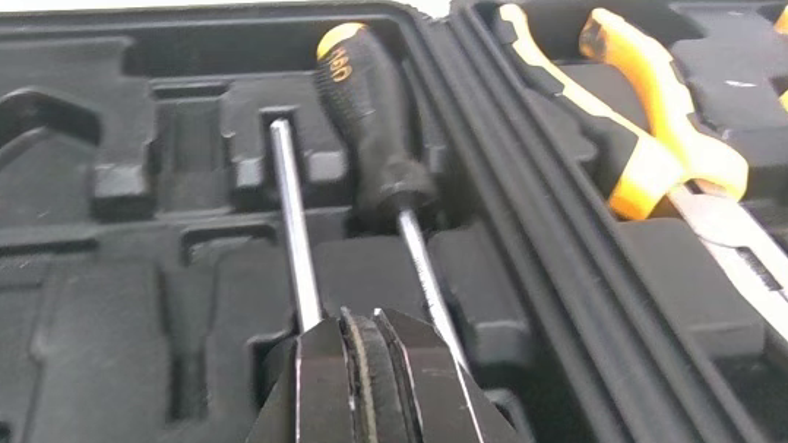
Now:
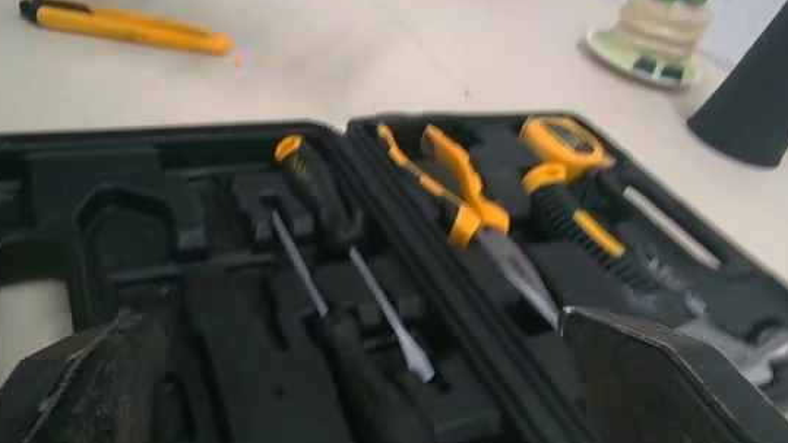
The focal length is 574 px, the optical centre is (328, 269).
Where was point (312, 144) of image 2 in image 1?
[379, 34]
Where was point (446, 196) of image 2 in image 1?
[613, 122]
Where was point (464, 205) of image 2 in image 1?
[649, 140]
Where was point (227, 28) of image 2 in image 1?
out of view
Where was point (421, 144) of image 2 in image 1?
[583, 41]
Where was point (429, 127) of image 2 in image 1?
[598, 12]
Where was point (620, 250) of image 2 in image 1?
out of view
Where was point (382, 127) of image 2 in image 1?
[509, 9]
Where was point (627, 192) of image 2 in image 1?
out of view
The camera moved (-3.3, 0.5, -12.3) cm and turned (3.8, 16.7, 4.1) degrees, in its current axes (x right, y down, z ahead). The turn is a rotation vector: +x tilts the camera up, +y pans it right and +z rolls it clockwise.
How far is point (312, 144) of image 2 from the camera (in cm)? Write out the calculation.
Match in image 1: (379, 34)
Lens distortion: small
Without the rotation = (379, 34) rotated by (-3.8, -16.7, -4.1) degrees = (195, 76)
Shift in x = 195 - 312 = -117 px
Pixels from centre = 195 - 328 = -133 px
Depth = (focal length * move right - pixels from centre * move ahead) / shift = (574 * (-3.3) - (-133) * (-12.3)) / (-117) = (-1894.2 - 1635.9) / (-117) = -3530.1 / (-117) = 30.2 cm
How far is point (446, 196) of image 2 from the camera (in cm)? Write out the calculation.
Match in image 1: (613, 122)
Lens distortion: small
Without the rotation = (613, 122) rotated by (-3.8, -16.7, -4.1) degrees = (415, 161)
Shift in y = 161 - 196 = -35 px
Pixels from centre = 161 - 269 = -108 px
Depth = (focal length * move down - pixels from centre * move ahead) / shift = (574 * 0.5 - (-108) * (-12.3)) / (-35) = (287 - 1328.4) / (-35) = -1041.4 / (-35) = 29.8 cm
